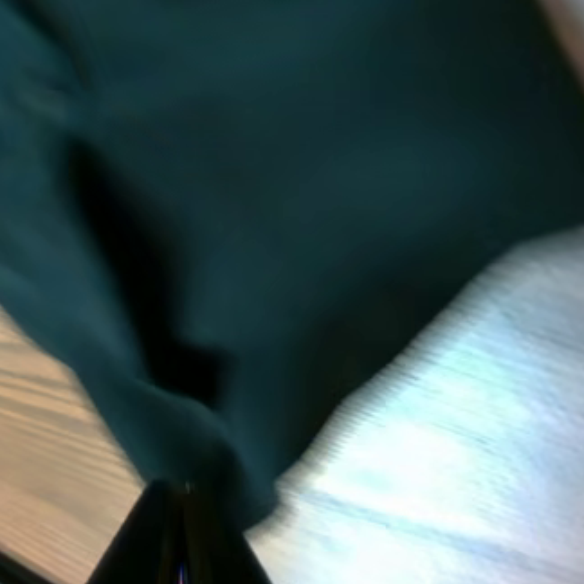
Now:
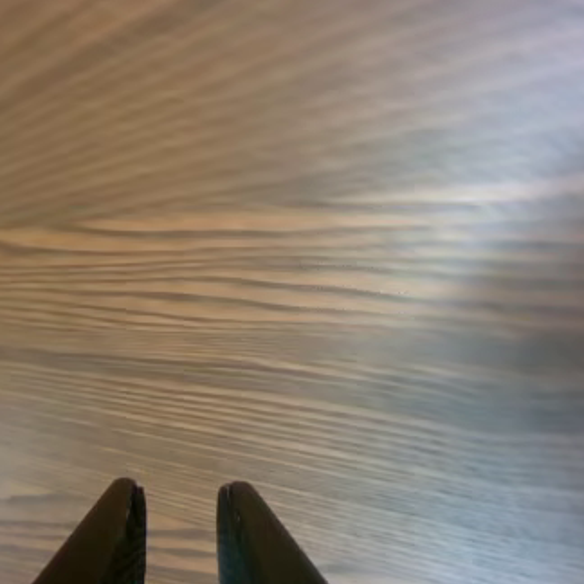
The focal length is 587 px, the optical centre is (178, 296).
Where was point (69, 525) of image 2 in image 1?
[31, 378]
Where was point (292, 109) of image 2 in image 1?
out of view
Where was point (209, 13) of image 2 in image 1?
out of view
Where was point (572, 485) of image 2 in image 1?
out of view
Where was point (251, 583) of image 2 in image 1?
on the gripper
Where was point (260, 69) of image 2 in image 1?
out of view
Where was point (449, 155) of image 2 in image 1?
out of view
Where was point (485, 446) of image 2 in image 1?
out of view
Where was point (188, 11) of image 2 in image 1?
out of view
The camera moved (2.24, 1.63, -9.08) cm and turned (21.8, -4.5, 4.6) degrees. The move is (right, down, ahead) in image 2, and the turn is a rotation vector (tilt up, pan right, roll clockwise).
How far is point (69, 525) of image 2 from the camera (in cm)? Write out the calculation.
Same point in image 1: (31, 378)
Lens distortion: small
Corrected for the turn = (31, 378) rotated by (-21.8, 4.5, -4.6) degrees = (80, 639)
Shift in y = 639 - 525 = 114 px
Pixels from centre = 639 - 296 = 343 px
Depth = (focal length · move down - pixels from centre · move ahead) / shift = (587 · 1.63 - 343 · (-9.08)) / 114 = (956.81 - (-3114.44)) / 114 = 4071.25 / 114 = 35.7 cm
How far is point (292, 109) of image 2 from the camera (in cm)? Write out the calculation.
Same point in image 1: out of view, so can't triangulate
Depth by eye ≈ 24.0 cm
